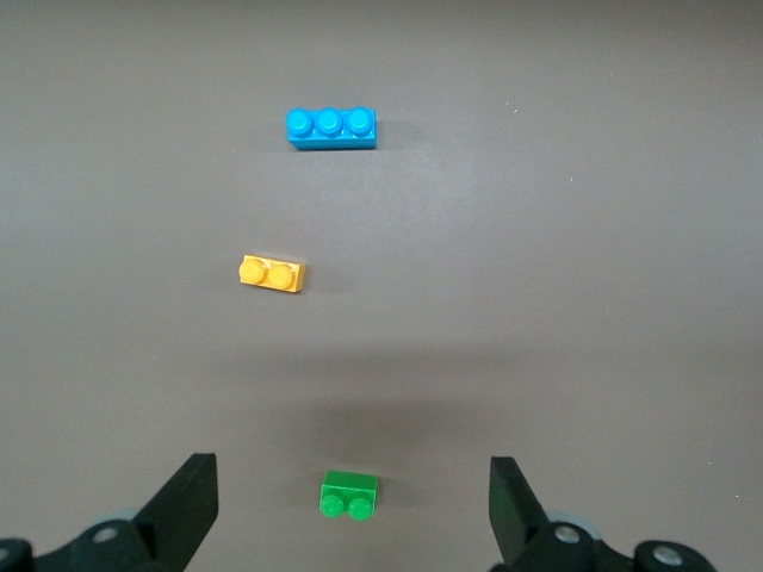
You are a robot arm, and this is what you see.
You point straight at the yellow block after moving 10 centimeters to the left and 5 centimeters up.
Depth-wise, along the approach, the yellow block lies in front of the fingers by 34 centimeters.
